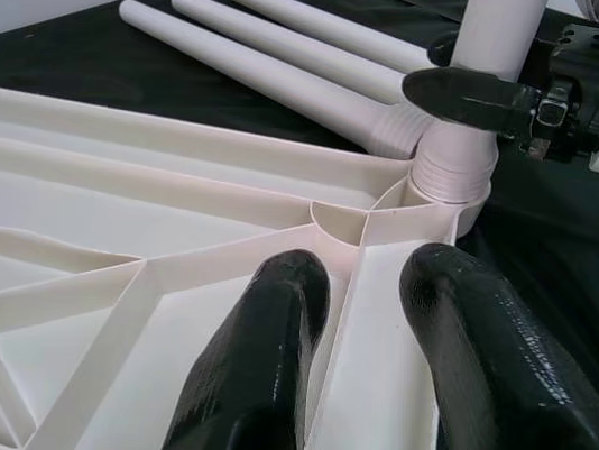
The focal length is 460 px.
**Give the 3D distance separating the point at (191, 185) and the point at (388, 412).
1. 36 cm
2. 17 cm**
2

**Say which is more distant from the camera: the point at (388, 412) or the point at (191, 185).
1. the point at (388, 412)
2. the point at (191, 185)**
2

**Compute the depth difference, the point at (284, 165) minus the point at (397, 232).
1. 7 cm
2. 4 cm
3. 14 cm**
2

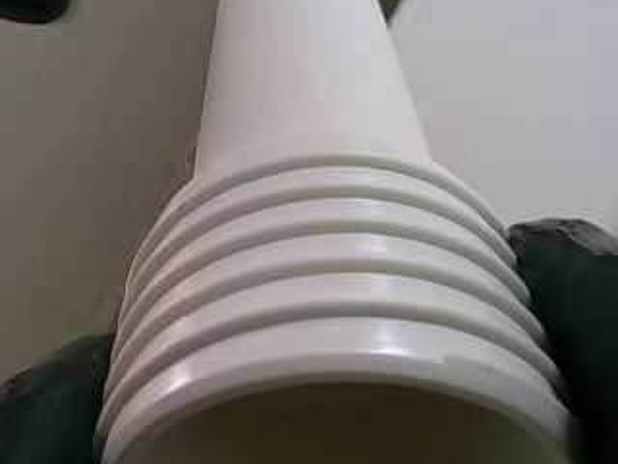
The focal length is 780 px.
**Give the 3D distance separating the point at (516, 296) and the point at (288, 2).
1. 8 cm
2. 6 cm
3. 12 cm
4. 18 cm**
2

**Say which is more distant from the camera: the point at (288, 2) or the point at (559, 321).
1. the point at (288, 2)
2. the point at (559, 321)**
1

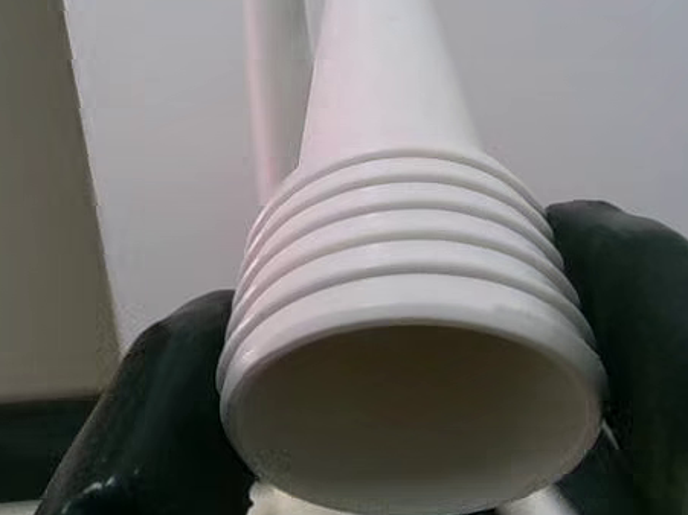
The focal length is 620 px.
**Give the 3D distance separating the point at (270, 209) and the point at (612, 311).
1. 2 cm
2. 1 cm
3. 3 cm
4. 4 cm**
4

